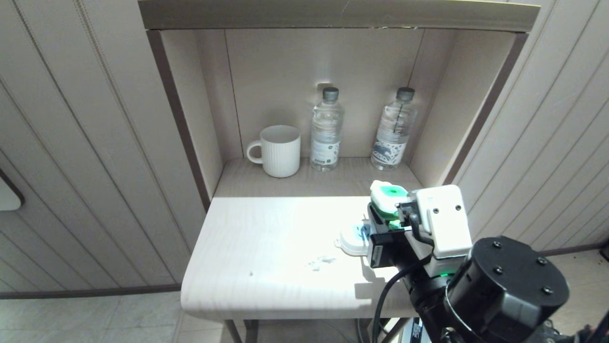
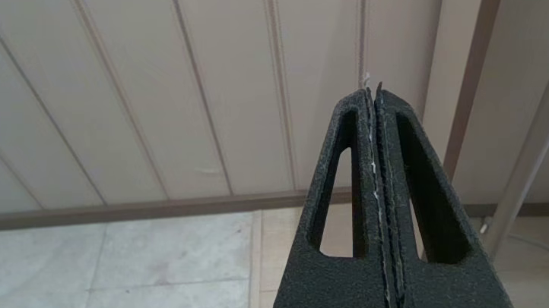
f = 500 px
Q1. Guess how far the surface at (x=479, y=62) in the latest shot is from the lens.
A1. It's roughly 54.9 cm from the lens.

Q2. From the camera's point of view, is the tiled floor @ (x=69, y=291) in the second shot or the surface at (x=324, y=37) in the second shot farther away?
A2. I think the tiled floor @ (x=69, y=291) in the second shot.

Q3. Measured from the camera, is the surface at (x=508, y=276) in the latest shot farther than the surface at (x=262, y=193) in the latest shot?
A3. nope

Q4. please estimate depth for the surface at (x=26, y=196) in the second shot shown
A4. Approximately 111.7 cm.

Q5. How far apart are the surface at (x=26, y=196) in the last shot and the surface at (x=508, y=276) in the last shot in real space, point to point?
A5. ~100.3 cm

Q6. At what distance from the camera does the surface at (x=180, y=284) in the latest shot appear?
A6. Looks like 97.0 cm.

